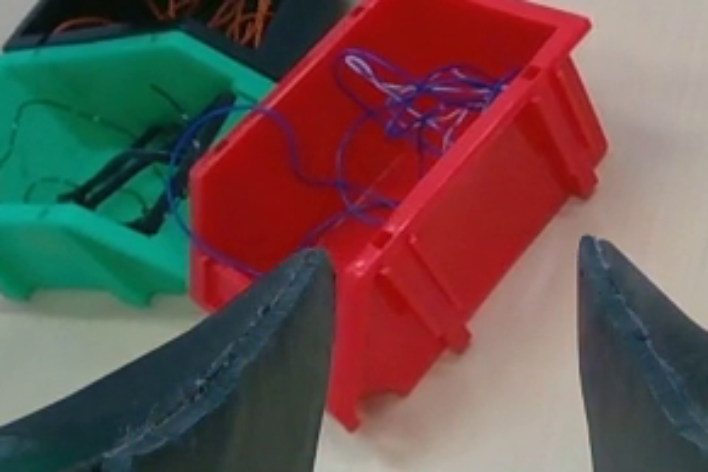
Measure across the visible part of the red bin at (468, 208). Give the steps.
Physical size ≈ 13.1 cm
Opposite edges: (289, 73), (512, 262)
Size in pixels = √((512 − 289)² + (262 − 73)²) = 292 px
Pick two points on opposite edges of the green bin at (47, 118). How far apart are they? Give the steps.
Physical size ≈ 16.0 cm
Opposite edges: (7, 296), (146, 34)
Size in pixels = √((146 − 7)² + (296 − 34)²) = 297 px
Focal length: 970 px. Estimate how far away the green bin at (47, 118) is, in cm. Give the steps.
Distance = focal length × physical size / size in pixels = 970 × 16.0 / 297 = 52.3 cm
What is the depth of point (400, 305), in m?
0.367
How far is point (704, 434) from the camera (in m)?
0.076
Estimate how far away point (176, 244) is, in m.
0.443
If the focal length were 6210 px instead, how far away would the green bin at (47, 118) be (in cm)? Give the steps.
Distance = focal length × physical size / size in pixels = 6210 × 16.0 / 297 = 334.5 cm
